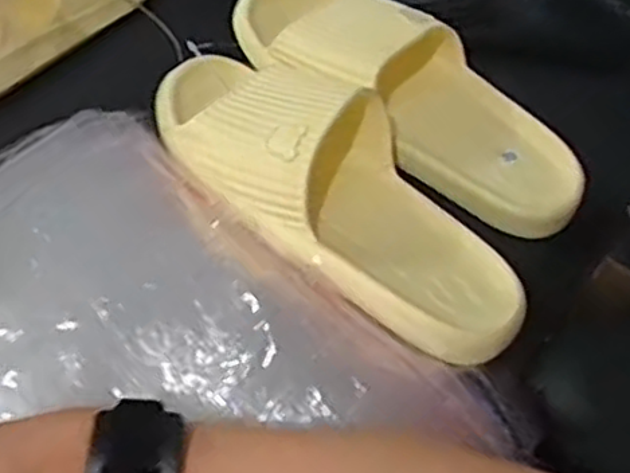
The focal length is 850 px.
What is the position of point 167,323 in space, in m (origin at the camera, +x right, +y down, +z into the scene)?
(-0.071, 0.042, 0.416)

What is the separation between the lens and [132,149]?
462 mm

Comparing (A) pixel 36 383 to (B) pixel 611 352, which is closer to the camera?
(A) pixel 36 383

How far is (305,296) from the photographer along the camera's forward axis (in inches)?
17.22

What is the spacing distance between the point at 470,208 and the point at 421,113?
0.085 m

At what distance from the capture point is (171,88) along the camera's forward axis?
0.510m

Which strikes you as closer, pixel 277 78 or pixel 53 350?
pixel 53 350

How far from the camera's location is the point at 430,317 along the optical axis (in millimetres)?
463

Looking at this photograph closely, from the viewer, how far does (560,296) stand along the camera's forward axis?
3.260 ft

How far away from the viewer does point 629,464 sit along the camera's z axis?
2.945ft

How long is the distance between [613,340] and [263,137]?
622mm

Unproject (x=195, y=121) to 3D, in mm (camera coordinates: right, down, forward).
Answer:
(-69, -66, 491)

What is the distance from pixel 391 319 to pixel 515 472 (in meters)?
0.117

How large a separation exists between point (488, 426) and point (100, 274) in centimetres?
20.8

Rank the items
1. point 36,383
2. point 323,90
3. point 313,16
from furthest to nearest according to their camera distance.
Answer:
point 313,16 > point 323,90 > point 36,383

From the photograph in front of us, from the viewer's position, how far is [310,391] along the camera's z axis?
411 millimetres

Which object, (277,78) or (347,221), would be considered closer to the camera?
(347,221)

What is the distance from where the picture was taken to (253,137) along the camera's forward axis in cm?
47.1

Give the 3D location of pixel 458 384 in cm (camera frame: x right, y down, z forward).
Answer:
(7.4, 7.6, 44.1)

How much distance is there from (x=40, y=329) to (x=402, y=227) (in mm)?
205

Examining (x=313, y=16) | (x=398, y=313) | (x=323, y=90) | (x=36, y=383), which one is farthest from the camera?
(x=313, y=16)

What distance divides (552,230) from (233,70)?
0.227 metres

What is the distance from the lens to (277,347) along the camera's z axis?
0.417 m
